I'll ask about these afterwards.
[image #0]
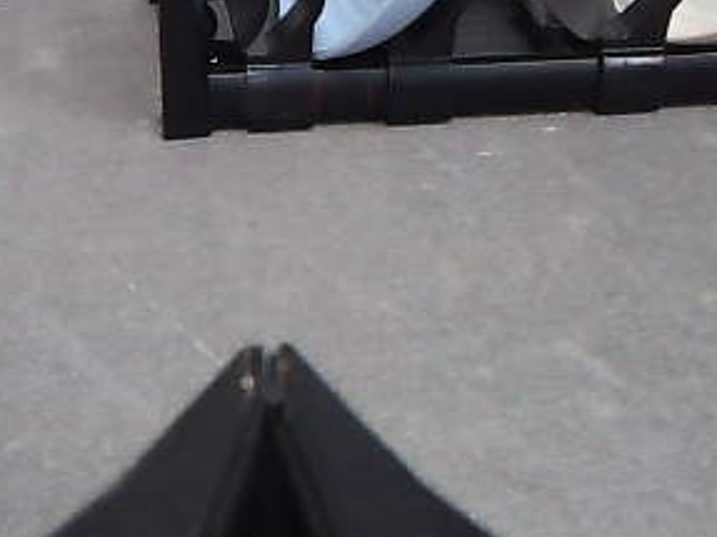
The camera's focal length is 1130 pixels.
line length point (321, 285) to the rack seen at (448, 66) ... 11 cm.
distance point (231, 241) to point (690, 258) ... 14 cm.
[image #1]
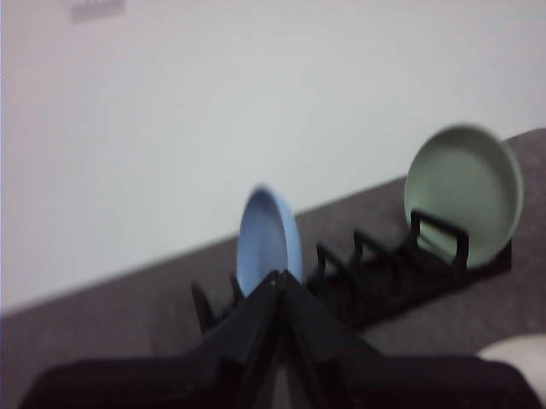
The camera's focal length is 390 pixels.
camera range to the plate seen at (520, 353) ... 37 cm.
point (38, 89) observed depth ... 62 cm.
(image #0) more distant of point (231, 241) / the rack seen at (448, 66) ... The rack seen at (448, 66).
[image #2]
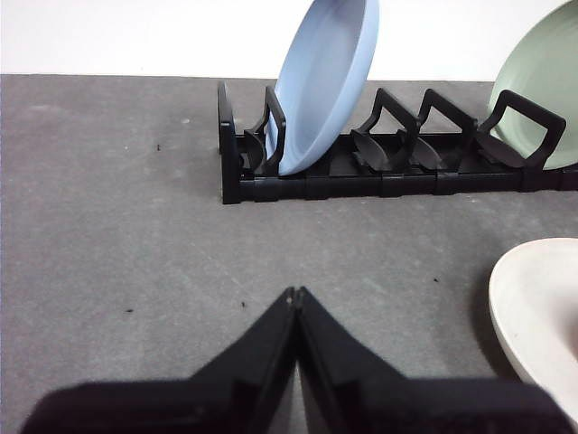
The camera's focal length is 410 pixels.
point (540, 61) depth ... 49 cm.
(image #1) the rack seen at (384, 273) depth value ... 55 cm.
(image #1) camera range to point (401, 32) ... 81 cm.
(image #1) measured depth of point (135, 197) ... 71 cm.
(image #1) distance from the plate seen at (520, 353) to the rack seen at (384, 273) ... 20 cm.
